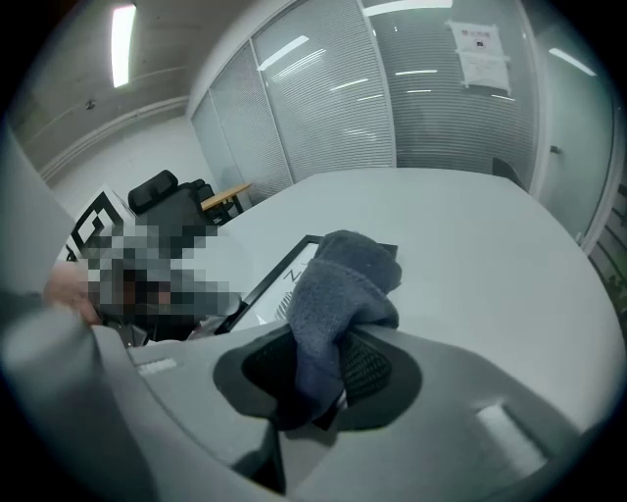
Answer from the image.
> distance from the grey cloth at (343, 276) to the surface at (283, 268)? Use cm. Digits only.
13.9
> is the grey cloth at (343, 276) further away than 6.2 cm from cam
Yes.
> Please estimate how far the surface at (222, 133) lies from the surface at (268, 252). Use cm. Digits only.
261.4
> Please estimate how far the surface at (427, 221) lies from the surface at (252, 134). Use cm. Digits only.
208.1
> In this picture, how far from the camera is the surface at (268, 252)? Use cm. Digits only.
27.2
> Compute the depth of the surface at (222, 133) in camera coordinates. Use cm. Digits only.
172.1
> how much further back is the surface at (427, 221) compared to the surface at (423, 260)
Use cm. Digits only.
6.3
